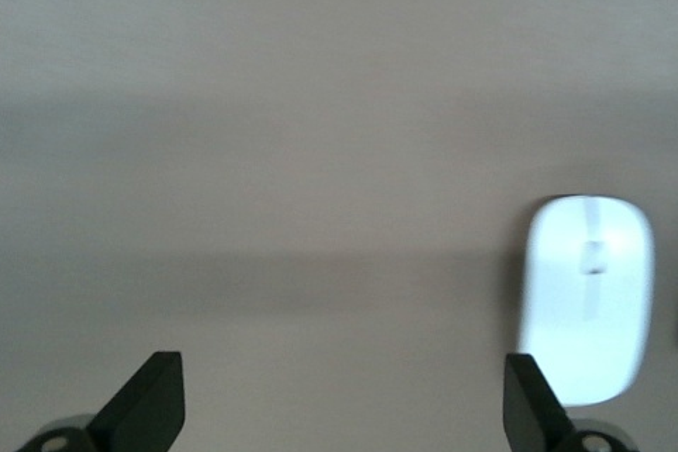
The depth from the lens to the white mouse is 10.2 inches.
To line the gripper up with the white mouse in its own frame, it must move 0.4 inches up.
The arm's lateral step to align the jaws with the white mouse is 4.3 inches to the right.
